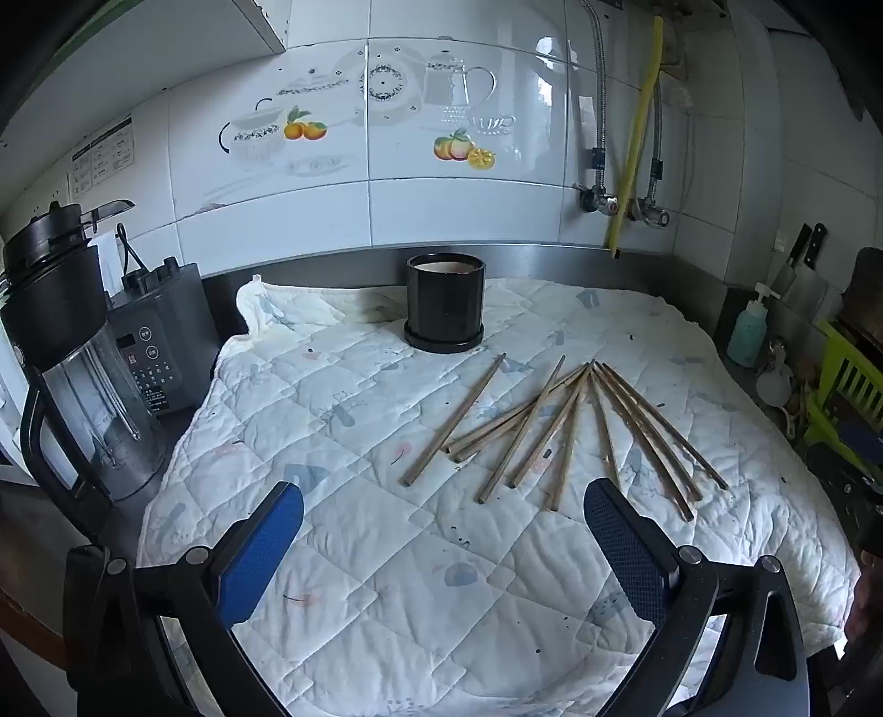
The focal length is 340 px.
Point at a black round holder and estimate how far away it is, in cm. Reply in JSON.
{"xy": [446, 284], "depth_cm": 39.6}
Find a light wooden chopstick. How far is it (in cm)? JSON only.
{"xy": [617, 404], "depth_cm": 35.2}
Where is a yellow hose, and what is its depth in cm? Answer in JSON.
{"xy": [627, 182], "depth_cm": 47.9}
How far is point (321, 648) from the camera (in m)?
0.16
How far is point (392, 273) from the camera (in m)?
0.50
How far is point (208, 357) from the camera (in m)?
0.39
